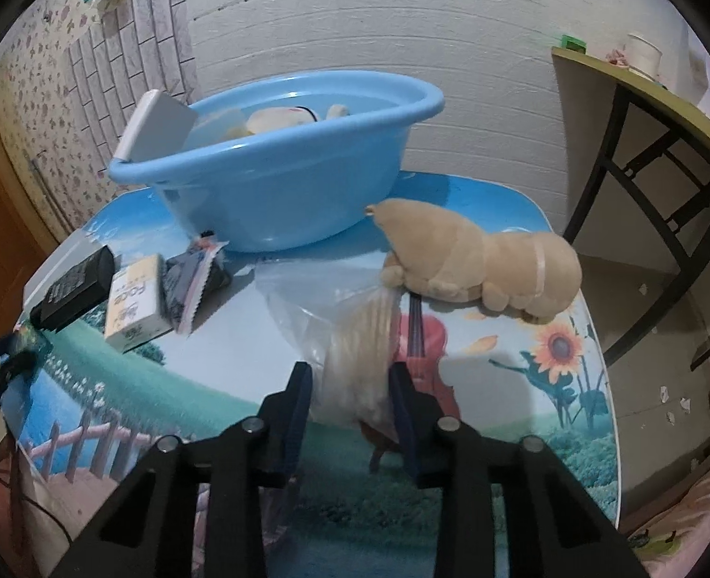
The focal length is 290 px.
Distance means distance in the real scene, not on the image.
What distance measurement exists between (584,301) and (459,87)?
61.1cm

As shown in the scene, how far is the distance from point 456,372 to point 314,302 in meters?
0.084

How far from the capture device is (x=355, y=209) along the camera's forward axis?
17.6 centimetres

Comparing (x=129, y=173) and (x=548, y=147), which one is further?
(x=548, y=147)

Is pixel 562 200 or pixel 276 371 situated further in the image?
pixel 562 200

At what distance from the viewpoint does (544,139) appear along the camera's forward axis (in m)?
0.564

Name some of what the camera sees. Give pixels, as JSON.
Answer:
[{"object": "white roll", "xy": [643, 53]}, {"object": "side table", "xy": [636, 100]}, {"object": "small green box", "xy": [572, 42]}]

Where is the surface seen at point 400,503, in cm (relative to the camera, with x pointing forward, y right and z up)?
(9.3, 1.9, -8.7)

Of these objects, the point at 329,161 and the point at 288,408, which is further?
the point at 329,161

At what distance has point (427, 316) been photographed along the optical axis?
0.506ft

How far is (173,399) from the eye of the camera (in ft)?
0.407

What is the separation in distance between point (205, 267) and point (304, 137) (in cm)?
8.9

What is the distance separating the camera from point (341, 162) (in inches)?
5.38

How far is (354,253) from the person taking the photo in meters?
0.189

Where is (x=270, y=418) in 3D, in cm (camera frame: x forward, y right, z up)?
(8.0, -2.6, -4.0)

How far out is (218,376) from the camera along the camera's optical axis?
134mm

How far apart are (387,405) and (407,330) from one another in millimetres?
45

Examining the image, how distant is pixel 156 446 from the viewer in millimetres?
58
